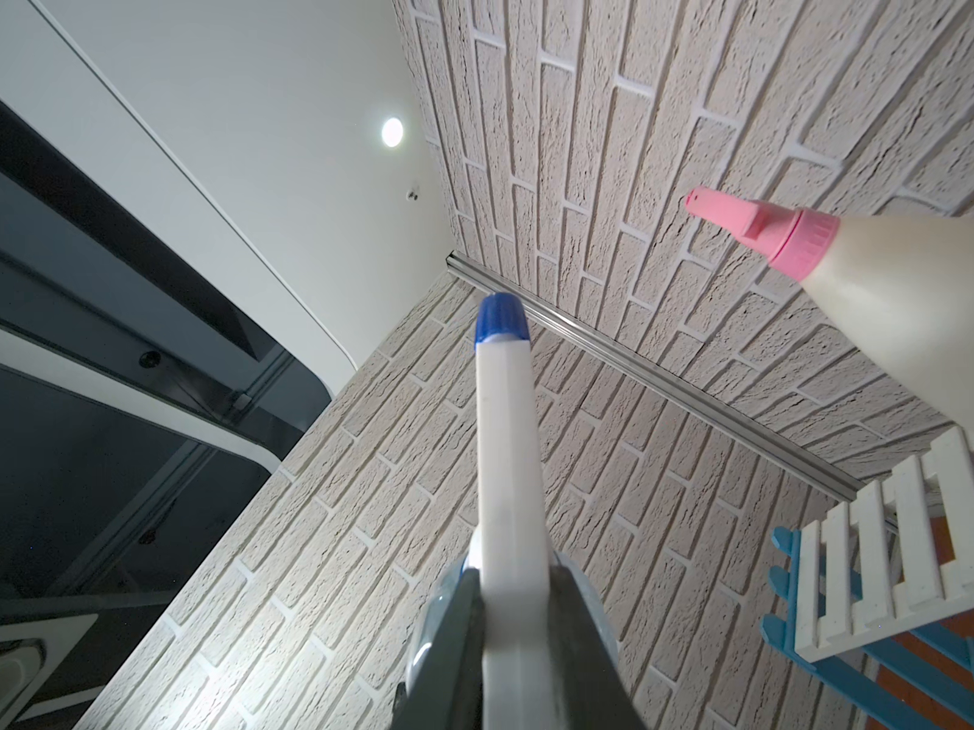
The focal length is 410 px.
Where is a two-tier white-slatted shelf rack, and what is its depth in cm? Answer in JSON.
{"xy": [936, 587], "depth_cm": 21.9}
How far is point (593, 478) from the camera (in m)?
0.75
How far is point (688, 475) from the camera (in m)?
0.75
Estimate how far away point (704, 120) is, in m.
0.42
